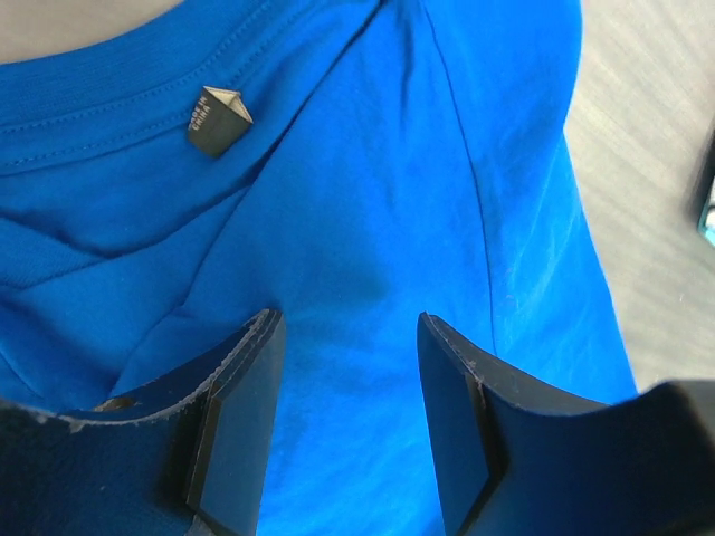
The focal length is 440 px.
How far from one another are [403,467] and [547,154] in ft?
0.50

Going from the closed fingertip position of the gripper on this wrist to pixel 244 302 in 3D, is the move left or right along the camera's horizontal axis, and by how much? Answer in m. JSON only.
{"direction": "left", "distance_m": 0.034}

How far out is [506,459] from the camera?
65mm

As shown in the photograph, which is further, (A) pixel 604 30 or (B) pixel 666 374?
(B) pixel 666 374

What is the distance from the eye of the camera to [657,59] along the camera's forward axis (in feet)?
0.81

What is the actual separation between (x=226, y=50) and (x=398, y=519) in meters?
0.20

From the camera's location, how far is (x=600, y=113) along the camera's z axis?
0.23 meters

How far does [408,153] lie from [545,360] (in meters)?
0.14

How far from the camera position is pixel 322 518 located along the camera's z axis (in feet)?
0.59

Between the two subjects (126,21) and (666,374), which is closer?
(126,21)

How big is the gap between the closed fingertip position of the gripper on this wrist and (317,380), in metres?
0.03

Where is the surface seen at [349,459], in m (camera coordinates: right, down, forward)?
(-0.004, 0.076, 0.175)

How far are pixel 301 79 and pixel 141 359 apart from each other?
0.10 m

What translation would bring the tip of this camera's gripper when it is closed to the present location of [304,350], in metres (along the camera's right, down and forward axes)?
(-0.016, 0.010, 0.008)

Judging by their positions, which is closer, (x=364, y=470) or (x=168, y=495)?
(x=168, y=495)

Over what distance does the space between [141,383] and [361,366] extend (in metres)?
0.08

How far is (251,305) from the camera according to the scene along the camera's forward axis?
14.5 cm

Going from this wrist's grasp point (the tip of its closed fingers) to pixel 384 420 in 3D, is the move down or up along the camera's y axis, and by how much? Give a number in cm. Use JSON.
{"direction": "down", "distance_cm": 4.3}

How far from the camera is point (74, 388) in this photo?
122 millimetres

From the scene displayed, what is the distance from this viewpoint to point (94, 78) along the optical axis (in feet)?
0.38

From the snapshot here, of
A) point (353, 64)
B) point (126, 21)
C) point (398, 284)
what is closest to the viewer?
point (126, 21)

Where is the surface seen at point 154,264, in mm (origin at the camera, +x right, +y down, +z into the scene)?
(-60, -2, 128)

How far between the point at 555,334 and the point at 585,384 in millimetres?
48

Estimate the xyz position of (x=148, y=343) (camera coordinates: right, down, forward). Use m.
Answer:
(-0.063, 0.022, 0.131)

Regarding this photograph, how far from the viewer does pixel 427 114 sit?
16.6 cm

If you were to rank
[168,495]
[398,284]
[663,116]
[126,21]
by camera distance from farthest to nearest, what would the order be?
[663,116] → [398,284] → [126,21] → [168,495]

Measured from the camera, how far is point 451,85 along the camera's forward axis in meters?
0.17
